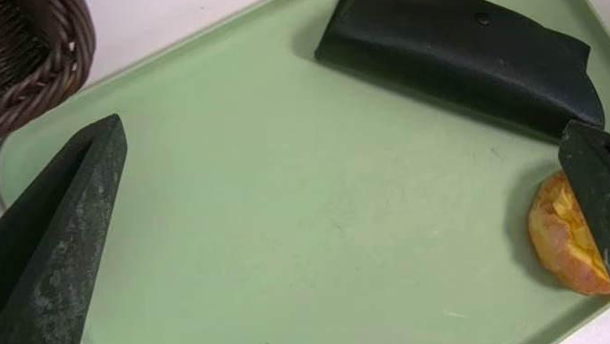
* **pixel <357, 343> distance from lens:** 347 millimetres
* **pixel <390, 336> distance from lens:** 350 millimetres
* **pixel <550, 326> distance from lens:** 362 millimetres
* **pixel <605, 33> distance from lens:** 390 millimetres
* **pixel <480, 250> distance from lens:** 364 millimetres
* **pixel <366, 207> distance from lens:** 361 millimetres
